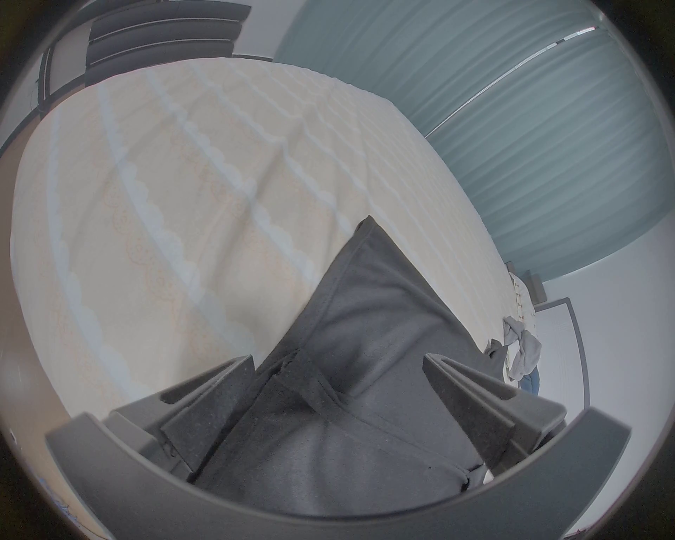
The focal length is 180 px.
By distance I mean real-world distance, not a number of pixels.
The spot at pixel (238, 187) and the spot at pixel (221, 156) are 4.3 cm apart.
The spot at pixel (284, 113) and the spot at pixel (450, 329) are 41.3 cm apart.
The spot at pixel (299, 307) and the spot at pixel (206, 312) are 6.6 cm apart.
